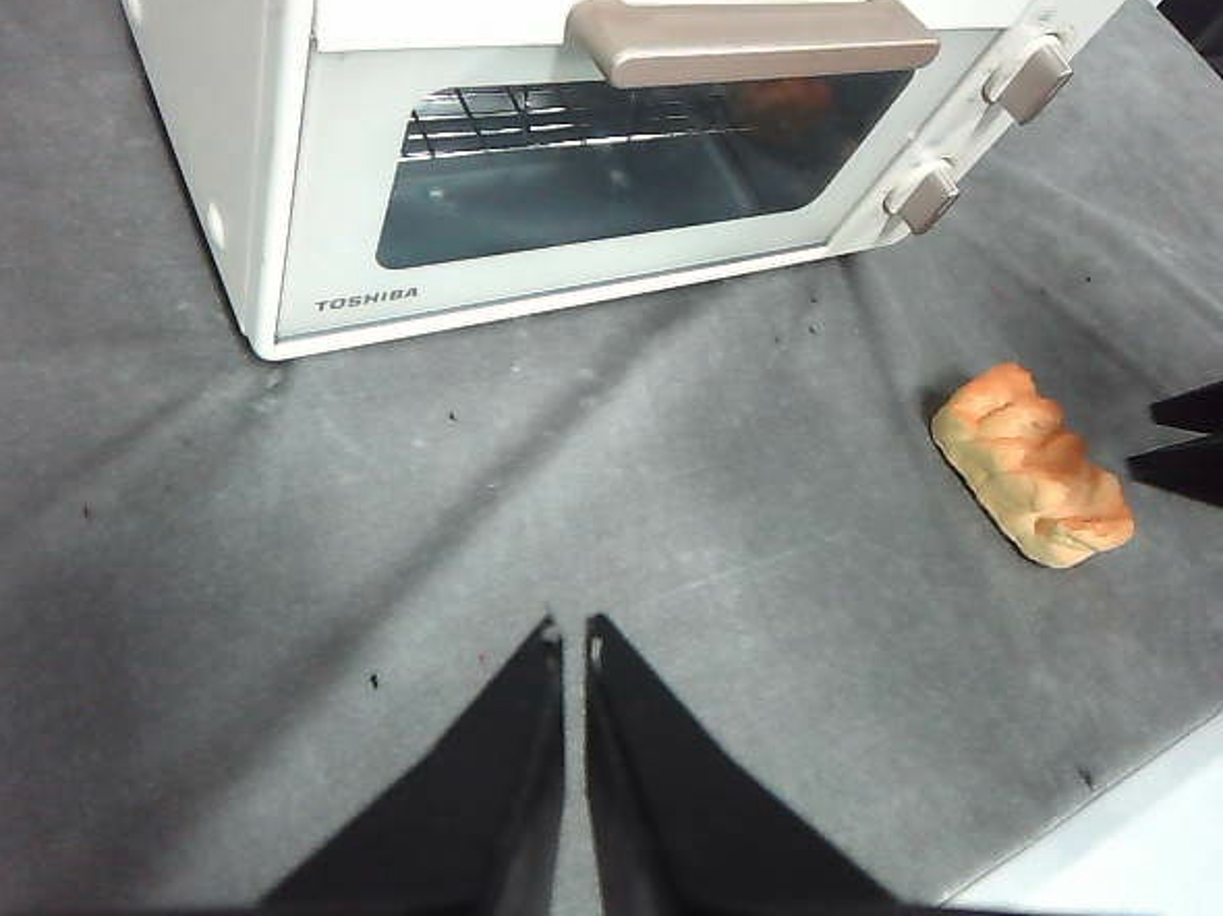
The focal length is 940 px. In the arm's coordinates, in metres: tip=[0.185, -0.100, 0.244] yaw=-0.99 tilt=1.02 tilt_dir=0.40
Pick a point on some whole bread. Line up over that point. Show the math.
Whole bread: pixel (1031, 463)
Where the gripper would land: (379, 899)
Gap right in the image ≈ 0.288 m
Gap up in the image ≈ 0.201 m
Image right, in the arm's axes = (cos(yaw), sin(yaw)) = (cos(-0.99), sin(-0.99)) = (0.549, -0.836)
Image up, in the arm's axes = (-sin(yaw), cos(yaw)) = (0.836, 0.549)
Move = gap right * image right + gap up * image up = 0.288 * (0.549, -0.836) + 0.201 * (0.836, 0.549) = (0.326, -0.130) m
Goal = tip + move = (0.185, -0.100) + (0.326, -0.130) = (0.511, -0.230) m
Length of the move = sqrt(0.326^2 + (-0.130)^2) = 0.351 m
Lined up already (within 0.02 m)? 0.351 >= 0.02, so no
